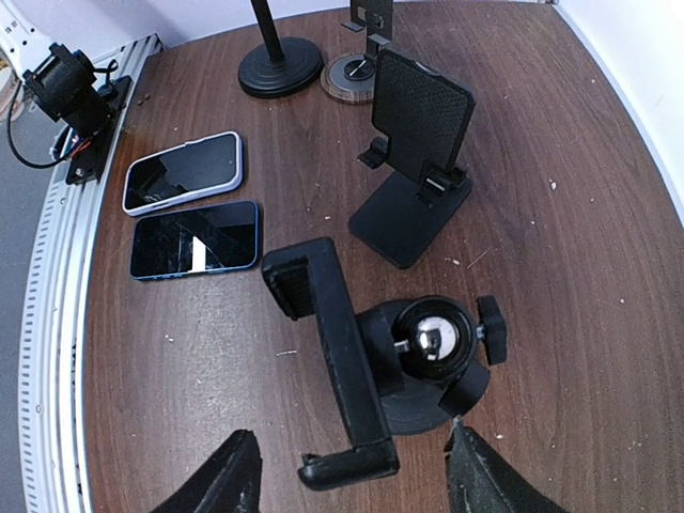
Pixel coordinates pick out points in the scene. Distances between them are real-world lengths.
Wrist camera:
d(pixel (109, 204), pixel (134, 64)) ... 28.6 cm
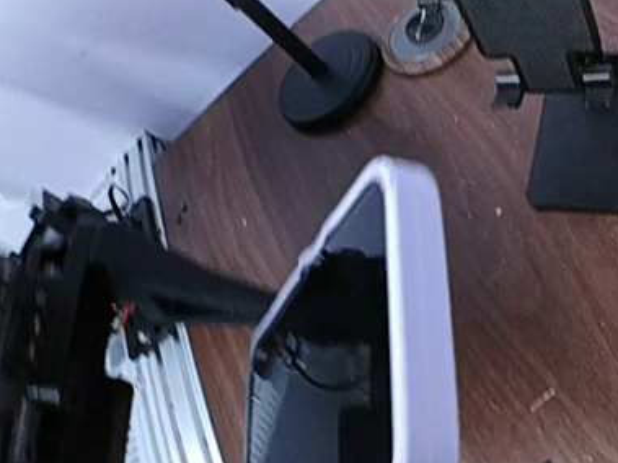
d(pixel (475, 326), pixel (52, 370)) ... 25.4 cm
